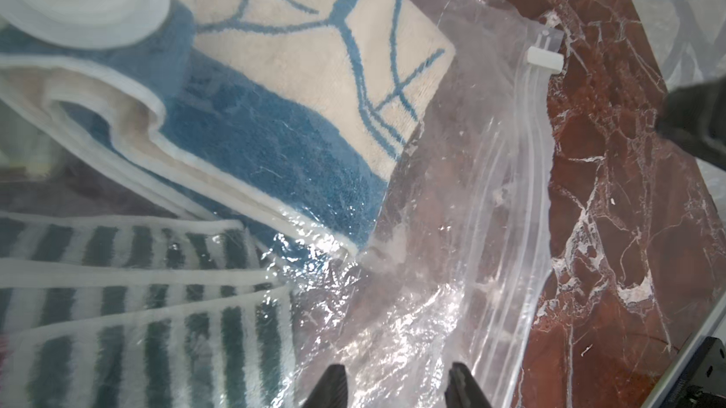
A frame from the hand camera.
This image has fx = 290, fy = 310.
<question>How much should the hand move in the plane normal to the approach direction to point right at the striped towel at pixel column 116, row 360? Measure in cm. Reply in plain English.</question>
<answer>To line the gripper up with the striped towel at pixel column 116, row 360 in its own frame, it should move 12.1 centimeters left and 2.2 centimeters down.</answer>
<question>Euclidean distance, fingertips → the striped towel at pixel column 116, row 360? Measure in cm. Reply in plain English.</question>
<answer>Approximately 12.5 centimeters.</answer>
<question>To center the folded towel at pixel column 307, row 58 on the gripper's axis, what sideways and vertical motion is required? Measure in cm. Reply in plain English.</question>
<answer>In gripper coordinates, pointing the fingers straight at the folded towel at pixel column 307, row 58 calls for a shift of 4.9 centimeters left and 8.6 centimeters up.</answer>
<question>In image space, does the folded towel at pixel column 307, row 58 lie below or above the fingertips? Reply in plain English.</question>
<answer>The folded towel at pixel column 307, row 58 appears above the fingertips in the photo.</answer>
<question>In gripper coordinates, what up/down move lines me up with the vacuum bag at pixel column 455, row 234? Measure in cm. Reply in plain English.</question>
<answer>The up/down offset of the vacuum bag at pixel column 455, row 234 from the tool axis, in the gripper's own frame, is 3.1 centimeters down.</answer>
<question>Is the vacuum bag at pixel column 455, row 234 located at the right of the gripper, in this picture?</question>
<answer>yep</answer>
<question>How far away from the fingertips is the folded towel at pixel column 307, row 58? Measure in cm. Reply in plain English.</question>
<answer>Around 15.4 centimeters to the folded towel at pixel column 307, row 58.</answer>
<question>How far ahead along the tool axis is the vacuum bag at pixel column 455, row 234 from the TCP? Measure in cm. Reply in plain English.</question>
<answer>About 13.8 centimeters along the axis.</answer>
